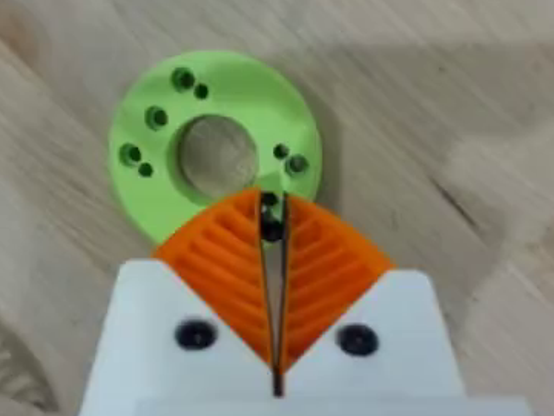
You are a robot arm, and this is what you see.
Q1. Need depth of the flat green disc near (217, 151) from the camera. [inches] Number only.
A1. 8.4

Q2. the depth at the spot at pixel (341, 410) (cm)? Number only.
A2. 11.3

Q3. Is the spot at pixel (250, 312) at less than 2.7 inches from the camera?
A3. nope

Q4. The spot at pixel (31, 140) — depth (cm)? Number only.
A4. 22.3

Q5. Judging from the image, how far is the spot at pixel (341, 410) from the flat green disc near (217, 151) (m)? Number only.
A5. 0.122

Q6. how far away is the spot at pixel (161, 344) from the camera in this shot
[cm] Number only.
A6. 13.8

